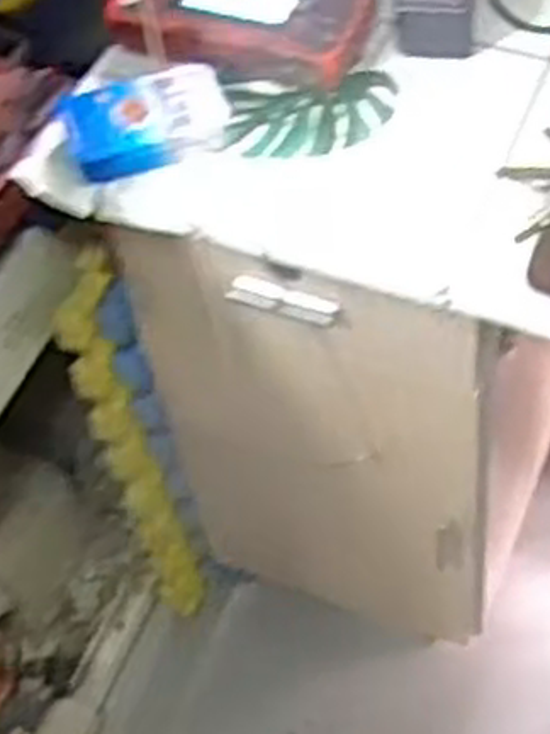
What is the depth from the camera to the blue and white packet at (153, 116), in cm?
79.8
